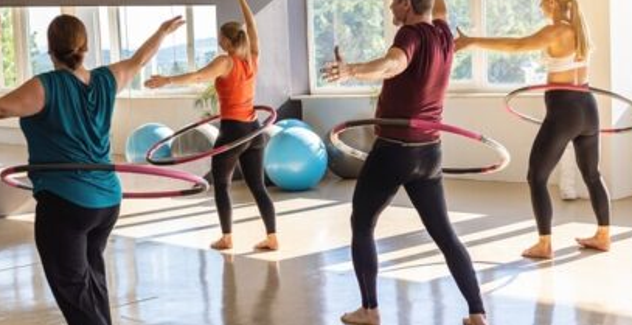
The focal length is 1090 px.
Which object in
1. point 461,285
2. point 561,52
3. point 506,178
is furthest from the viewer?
point 506,178

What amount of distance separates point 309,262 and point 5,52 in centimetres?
388

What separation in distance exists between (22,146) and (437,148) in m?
5.18

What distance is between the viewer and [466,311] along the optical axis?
5.36m

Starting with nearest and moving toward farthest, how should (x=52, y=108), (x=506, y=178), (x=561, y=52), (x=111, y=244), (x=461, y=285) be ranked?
1. (x=52, y=108)
2. (x=461, y=285)
3. (x=561, y=52)
4. (x=111, y=244)
5. (x=506, y=178)

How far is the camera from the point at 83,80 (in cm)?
391

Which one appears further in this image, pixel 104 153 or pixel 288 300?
pixel 288 300

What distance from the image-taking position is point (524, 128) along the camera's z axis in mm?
10401

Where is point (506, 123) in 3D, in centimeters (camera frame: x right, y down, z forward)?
(182, -37, 1053)

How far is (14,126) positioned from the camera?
29.7ft

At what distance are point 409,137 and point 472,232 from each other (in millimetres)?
3083

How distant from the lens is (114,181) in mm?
4048

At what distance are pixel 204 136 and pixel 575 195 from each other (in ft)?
11.3

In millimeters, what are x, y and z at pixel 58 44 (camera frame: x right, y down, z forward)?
(-940, -431, 3923)

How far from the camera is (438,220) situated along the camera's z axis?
486cm

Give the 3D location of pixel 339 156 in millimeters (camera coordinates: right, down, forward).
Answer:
(233, -62, 10986)

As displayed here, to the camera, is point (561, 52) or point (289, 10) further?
point (289, 10)

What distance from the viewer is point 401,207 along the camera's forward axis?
9.01m

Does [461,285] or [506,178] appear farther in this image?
[506,178]

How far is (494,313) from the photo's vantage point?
531cm

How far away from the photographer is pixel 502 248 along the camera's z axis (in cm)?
704

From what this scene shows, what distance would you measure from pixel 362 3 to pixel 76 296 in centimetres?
841

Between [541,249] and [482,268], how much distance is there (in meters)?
0.47
